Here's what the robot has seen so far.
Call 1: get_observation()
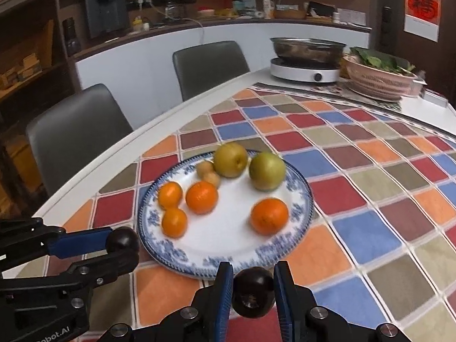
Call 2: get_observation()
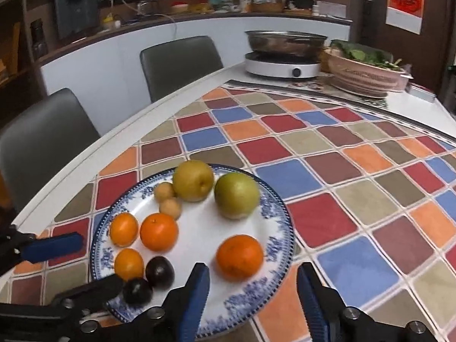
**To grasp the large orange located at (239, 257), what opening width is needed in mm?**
Approximately 44 mm.

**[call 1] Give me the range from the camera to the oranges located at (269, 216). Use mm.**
Its depth is about 239 mm.

